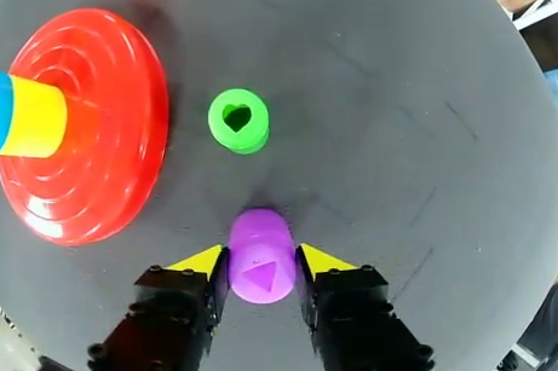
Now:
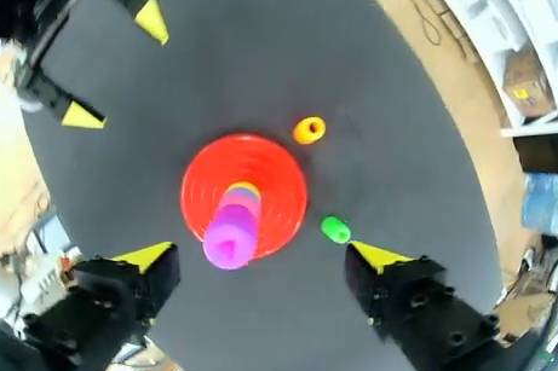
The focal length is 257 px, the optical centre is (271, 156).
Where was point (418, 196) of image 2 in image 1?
[421, 30]
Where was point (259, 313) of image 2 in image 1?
hidden
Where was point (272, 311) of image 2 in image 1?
hidden
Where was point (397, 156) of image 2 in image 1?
out of view
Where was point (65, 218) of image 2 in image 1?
out of view
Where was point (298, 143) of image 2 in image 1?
out of view
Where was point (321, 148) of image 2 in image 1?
out of view
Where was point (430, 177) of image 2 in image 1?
out of view
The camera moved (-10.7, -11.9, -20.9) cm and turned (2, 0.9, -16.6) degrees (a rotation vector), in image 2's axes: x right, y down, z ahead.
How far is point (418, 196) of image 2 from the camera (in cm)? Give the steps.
Match in image 1: (421, 30)
Lens distortion: too large to triangulate
Depth by eye: about 36.5 cm
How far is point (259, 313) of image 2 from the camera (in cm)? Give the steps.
Match in image 1: hidden, so can't triangulate
Depth by eye: about 35.2 cm
